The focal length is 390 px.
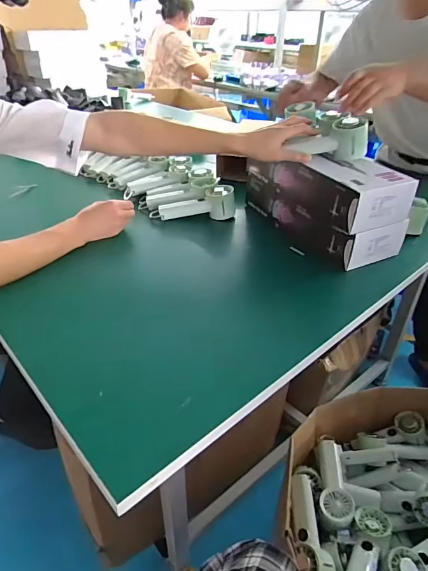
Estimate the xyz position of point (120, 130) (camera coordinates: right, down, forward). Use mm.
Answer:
(-173, -288, 732)

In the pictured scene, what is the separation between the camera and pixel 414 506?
80.4 centimetres

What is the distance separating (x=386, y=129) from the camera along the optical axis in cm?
122.8

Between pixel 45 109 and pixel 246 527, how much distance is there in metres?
0.99

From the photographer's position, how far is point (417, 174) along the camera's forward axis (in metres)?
1.16

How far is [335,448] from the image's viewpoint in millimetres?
863

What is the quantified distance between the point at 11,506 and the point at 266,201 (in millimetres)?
1251

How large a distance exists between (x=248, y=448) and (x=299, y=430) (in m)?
0.21

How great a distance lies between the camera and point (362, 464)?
0.94 metres

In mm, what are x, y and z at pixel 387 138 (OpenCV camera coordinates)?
(540, -457, 1229)

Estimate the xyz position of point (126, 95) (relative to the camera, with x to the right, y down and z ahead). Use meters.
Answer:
(-0.437, -0.949, 1.969)

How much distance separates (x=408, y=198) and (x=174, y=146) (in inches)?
17.09

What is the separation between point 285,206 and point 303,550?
641 mm

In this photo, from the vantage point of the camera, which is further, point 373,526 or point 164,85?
point 164,85

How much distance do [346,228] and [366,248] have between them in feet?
0.26

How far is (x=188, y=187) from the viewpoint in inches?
37.37

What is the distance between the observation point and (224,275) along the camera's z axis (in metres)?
0.96

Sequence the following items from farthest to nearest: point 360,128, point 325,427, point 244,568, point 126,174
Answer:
point 126,174
point 325,427
point 360,128
point 244,568

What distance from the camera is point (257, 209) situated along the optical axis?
0.93 meters

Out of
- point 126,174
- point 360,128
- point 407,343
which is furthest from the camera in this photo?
point 407,343

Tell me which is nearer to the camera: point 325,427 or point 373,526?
point 373,526

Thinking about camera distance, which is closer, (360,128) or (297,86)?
(360,128)

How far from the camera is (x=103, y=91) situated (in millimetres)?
1953
